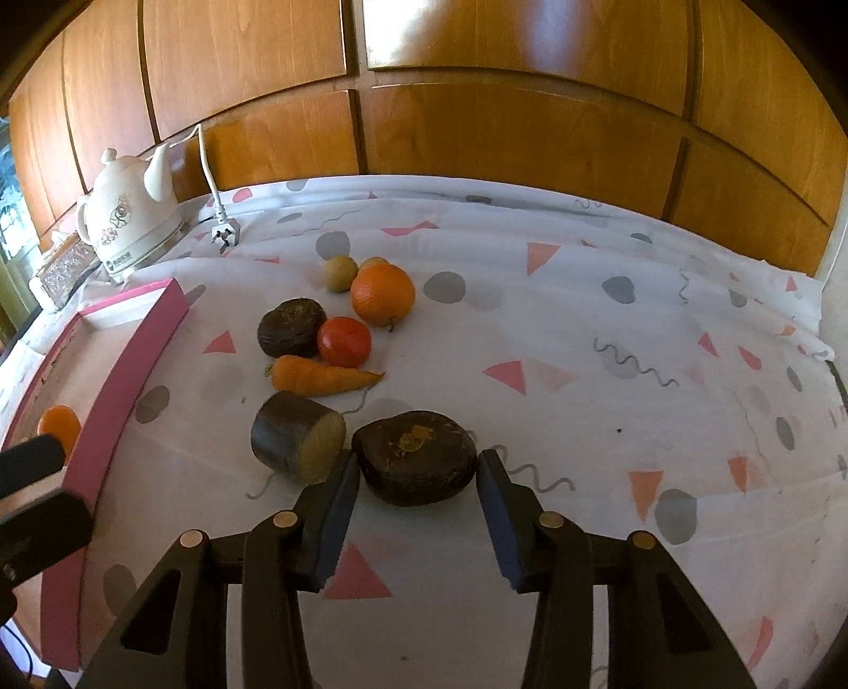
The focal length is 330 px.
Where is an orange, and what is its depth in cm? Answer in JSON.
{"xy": [381, 290], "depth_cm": 18.4}
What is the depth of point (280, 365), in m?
0.16
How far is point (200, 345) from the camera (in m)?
0.19
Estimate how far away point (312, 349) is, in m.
0.18
